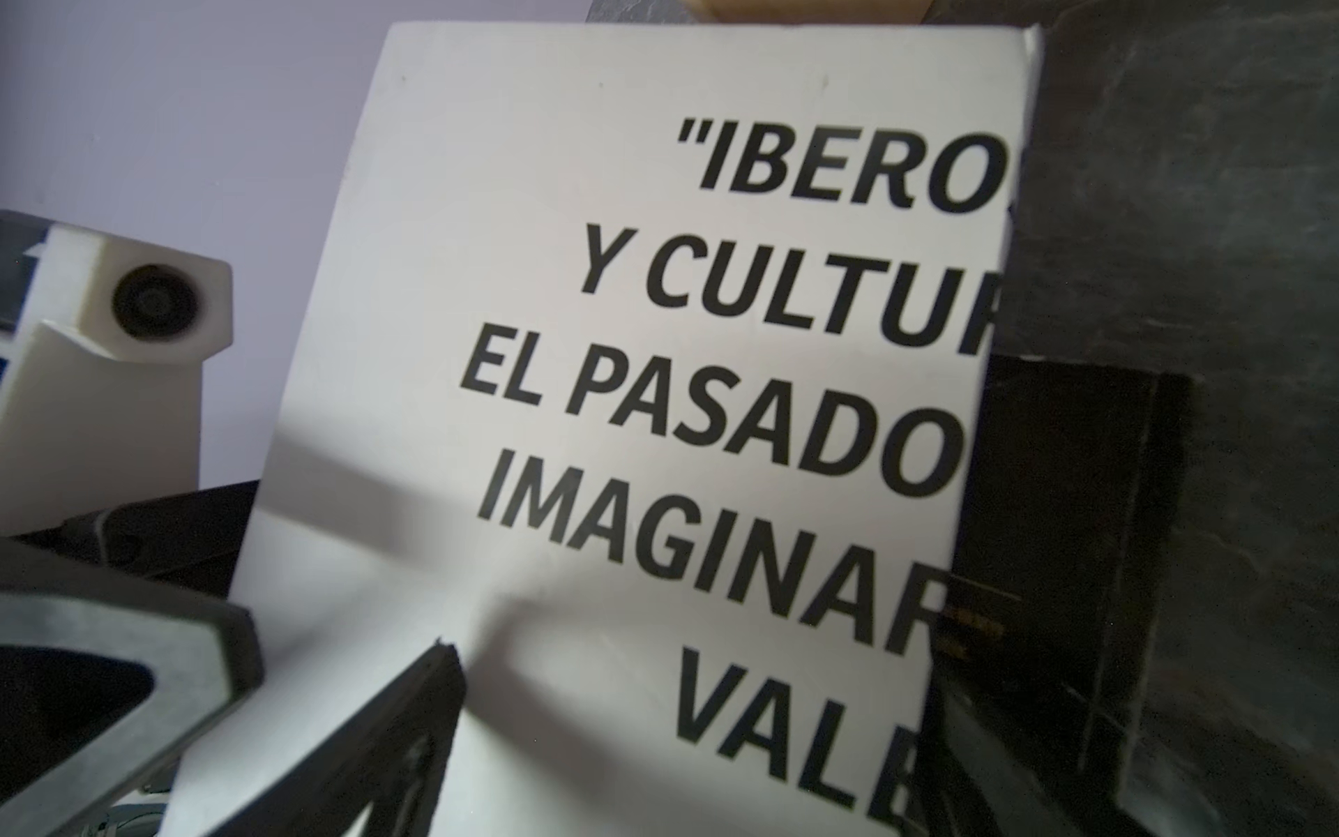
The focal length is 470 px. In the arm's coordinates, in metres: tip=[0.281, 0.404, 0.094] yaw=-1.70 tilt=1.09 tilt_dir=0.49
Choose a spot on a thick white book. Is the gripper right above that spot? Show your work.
Thick white book: at (621, 455)
Spot straight below the gripper: (671, 671)
Gap right in the picture ≈ 0.001 m
Gap up in the picture ≈ 0.038 m
Picture right, in the arm's axes = (cos(yaw), sin(yaw)) = (cos(-1.70), sin(-1.70)) = (-0.129, -0.992)
Picture up, in the arm's axes = (-sin(yaw), cos(yaw)) = (0.992, -0.129)
Move = gap right × picture right + gap up × picture up = 0.001 × (-0.129, -0.992) + 0.038 × (0.992, -0.129) = (0.038, -0.006) m
Target = tip + move = (0.281, 0.404) + (0.038, -0.006) = (0.319, 0.398) m
Length of the move = √(0.038² + (-0.006)²) = 0.038 m
Lined up (within 0.02 m)? 0.038 ≥ 0.02, so no
